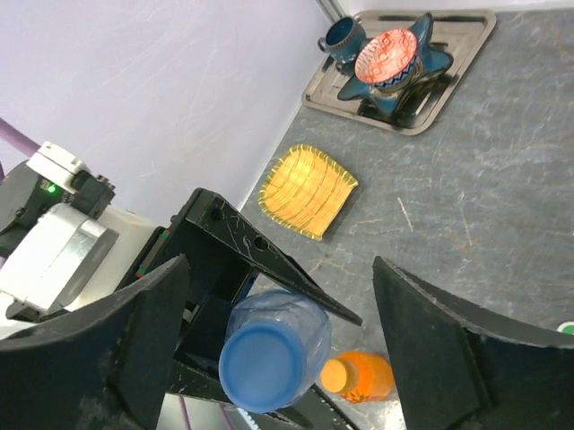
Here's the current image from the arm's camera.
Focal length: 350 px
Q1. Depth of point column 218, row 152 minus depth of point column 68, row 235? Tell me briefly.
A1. Close to 67.7 cm.

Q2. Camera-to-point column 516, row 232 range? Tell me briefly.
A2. Point column 516, row 232 sits about 46.3 cm away.

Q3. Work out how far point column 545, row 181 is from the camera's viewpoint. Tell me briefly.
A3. The camera is 46.3 cm from point column 545, row 181.

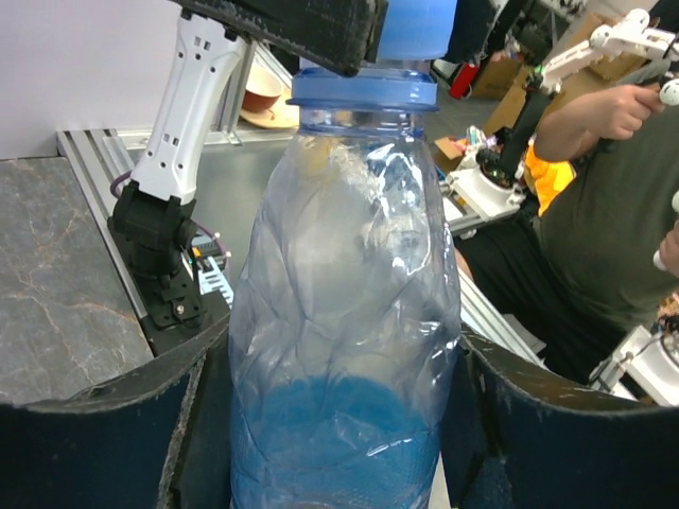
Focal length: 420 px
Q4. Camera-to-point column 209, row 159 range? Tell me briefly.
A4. Point column 209, row 159 sits about 77.8 cm away.

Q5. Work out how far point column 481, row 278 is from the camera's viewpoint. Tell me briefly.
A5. The camera is 102.3 cm from point column 481, row 278.

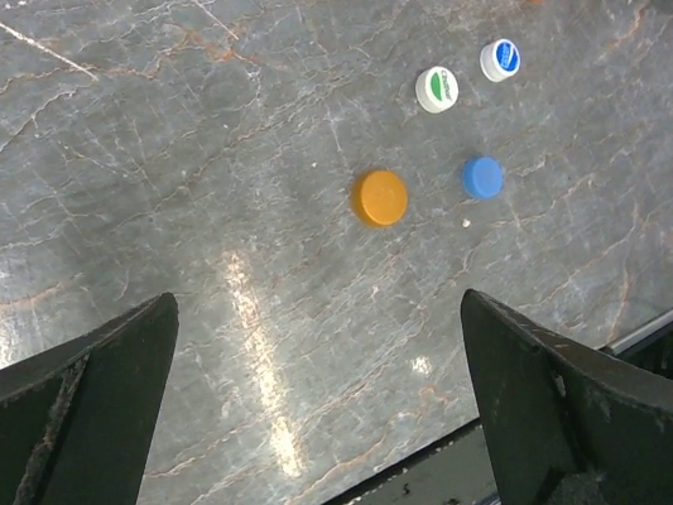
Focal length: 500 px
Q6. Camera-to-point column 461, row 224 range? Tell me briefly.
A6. Point column 461, row 224 sits about 38.8 cm away.

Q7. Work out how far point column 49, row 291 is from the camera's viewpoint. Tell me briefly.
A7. The camera is 25.5 cm from point column 49, row 291.

